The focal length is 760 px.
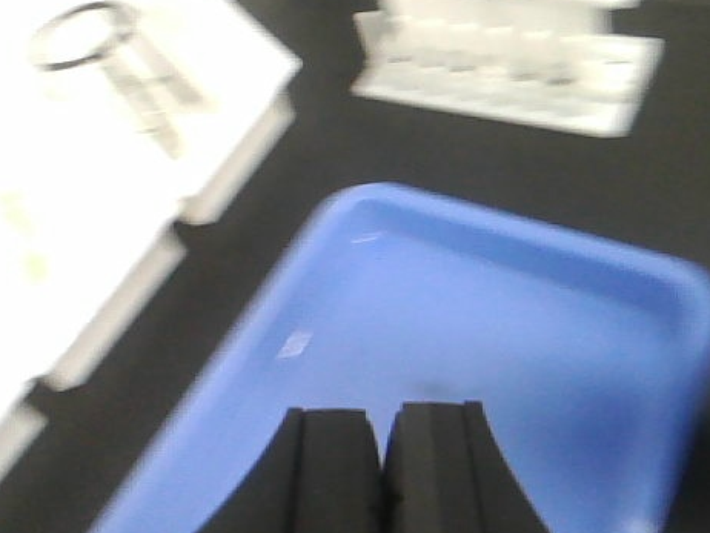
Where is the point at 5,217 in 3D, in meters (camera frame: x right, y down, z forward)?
(-0.248, -0.035, 0.552)

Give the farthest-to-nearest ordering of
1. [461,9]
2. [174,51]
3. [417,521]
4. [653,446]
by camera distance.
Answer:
[174,51] > [461,9] > [653,446] > [417,521]

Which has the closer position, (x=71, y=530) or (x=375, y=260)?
(x=71, y=530)

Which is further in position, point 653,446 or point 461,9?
point 461,9

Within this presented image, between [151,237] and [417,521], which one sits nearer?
[417,521]

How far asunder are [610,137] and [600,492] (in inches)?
10.45

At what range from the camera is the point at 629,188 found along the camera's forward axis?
511 mm

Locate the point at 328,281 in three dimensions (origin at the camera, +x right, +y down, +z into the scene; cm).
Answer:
(-1.8, 1.1, 53.0)

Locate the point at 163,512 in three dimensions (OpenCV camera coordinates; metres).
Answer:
(-0.111, 0.144, 0.450)

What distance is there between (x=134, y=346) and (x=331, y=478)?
47.4cm

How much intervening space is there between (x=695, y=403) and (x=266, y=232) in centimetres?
32.0

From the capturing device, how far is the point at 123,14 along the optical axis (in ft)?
2.104

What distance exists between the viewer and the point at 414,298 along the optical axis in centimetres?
50.3

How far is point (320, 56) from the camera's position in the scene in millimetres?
699

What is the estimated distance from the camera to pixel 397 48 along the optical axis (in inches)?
23.64

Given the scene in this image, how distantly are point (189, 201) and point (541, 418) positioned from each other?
31.9 cm

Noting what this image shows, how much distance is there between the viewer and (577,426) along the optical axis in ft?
1.369

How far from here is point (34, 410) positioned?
0.530 meters

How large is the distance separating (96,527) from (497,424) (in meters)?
0.248

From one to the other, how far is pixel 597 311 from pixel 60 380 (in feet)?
1.195

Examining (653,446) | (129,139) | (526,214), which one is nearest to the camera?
(653,446)

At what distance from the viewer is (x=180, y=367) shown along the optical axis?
519 millimetres

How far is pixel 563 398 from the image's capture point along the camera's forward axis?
42.9cm
